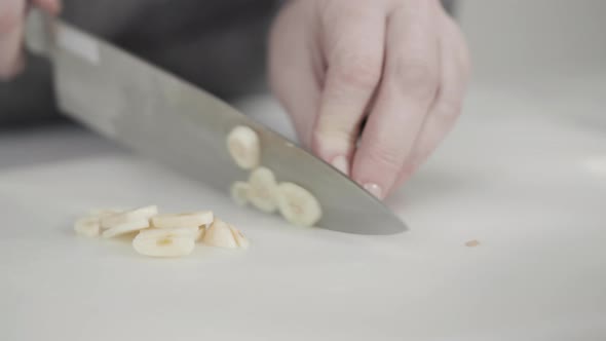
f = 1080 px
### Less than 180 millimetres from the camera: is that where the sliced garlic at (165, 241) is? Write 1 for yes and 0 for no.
0

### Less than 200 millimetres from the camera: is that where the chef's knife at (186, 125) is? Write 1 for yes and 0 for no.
0

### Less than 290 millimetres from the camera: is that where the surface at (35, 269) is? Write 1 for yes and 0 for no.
0

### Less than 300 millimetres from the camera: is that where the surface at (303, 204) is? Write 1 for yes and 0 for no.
0

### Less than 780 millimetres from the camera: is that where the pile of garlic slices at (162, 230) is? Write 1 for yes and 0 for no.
1

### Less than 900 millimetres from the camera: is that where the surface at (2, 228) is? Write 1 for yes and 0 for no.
1

